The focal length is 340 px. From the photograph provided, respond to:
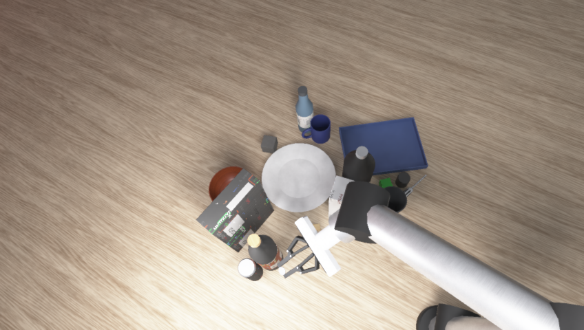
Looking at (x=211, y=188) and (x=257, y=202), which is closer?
(x=257, y=202)

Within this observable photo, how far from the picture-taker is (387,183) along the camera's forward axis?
1132mm

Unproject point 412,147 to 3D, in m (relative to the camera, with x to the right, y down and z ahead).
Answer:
(0.429, -0.062, 1.209)

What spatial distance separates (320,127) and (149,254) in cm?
74.4

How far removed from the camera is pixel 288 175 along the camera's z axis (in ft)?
3.962

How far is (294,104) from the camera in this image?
4.363 ft

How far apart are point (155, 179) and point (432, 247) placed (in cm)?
100.0

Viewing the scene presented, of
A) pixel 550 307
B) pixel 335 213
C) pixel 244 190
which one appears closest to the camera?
pixel 550 307

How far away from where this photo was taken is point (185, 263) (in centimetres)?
111.9

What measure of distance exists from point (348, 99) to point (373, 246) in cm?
56.5

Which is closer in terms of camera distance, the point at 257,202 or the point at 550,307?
the point at 550,307

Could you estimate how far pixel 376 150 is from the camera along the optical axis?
47.89 inches

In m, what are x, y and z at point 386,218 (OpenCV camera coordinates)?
(0.188, 0.106, 0.680)

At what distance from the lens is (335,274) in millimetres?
1063

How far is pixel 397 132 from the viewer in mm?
1238

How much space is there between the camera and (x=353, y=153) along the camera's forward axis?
923mm

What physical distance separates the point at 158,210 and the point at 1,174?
0.680m
